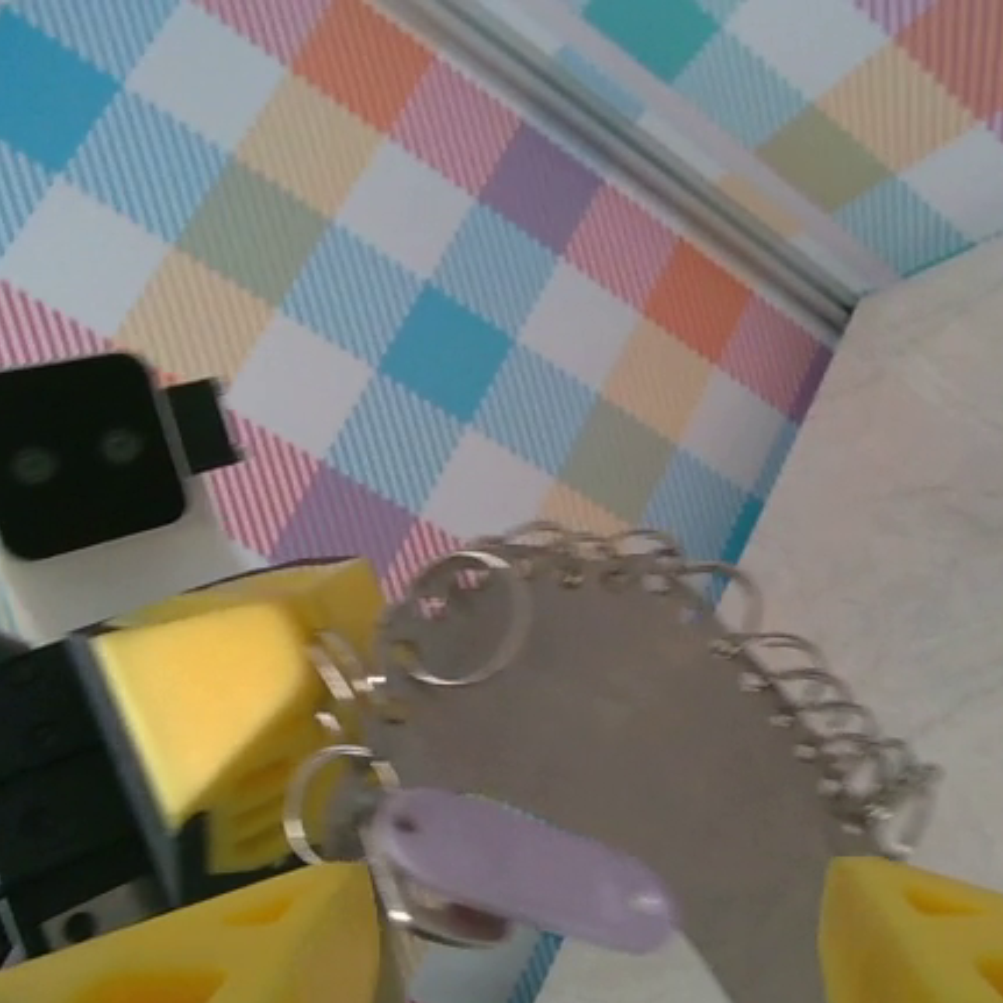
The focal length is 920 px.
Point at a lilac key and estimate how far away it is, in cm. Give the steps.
Position in the image: (475, 850)
Opposite edges: (374, 818), (675, 918)
Apparent size = sqrt((675 - 374)^2 + (918 - 818)^2) = 317 px
Real size ≈ 4.5 cm
Distance = focal length * real size / apparent size = 920 * 4.5 / 317 = 13.1 cm
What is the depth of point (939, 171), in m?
0.685
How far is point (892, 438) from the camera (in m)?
0.675
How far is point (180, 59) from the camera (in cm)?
69.6
